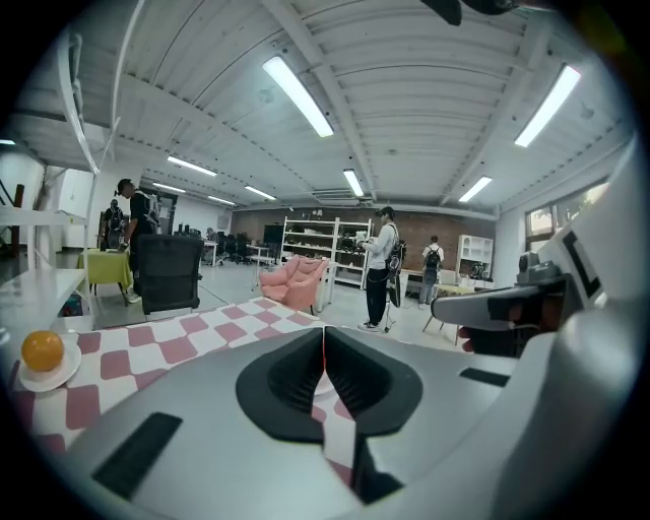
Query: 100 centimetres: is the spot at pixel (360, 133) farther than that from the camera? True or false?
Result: True.
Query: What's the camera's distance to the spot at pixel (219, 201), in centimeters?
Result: 507 centimetres.
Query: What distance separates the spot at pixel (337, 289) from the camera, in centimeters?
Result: 399 centimetres.
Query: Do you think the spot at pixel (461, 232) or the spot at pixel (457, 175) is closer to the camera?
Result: The spot at pixel (457, 175).
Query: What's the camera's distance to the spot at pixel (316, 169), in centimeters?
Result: 342 centimetres.
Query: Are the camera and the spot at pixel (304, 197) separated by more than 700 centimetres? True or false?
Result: False.
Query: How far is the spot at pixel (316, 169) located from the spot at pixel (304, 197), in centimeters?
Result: 195 centimetres.
